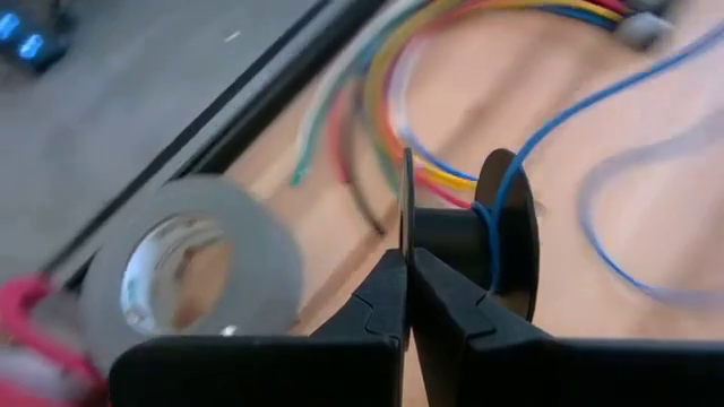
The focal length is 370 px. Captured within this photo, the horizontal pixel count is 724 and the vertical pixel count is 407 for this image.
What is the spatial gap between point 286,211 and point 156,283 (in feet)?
0.334

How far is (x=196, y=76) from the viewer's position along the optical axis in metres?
1.775

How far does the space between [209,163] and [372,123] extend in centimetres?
14.6

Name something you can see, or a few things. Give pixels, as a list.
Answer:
- black spool [518,237]

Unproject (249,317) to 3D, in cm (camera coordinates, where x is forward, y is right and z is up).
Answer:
(20.7, -6.6, -6.3)

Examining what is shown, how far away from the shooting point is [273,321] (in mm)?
224

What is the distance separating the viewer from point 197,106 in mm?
1674

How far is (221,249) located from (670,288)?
27.5 cm

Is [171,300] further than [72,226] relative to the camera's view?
No

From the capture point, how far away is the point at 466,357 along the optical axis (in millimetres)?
56

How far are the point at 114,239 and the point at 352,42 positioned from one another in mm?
259

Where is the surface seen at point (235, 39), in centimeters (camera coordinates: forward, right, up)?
(182.6, -64.9, 84.3)

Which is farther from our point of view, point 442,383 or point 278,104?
point 278,104

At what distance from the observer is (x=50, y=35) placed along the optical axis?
2.093m

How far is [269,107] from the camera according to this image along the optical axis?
333mm

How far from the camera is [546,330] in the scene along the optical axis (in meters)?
0.213

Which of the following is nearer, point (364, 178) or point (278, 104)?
point (364, 178)

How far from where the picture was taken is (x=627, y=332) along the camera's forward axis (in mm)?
203
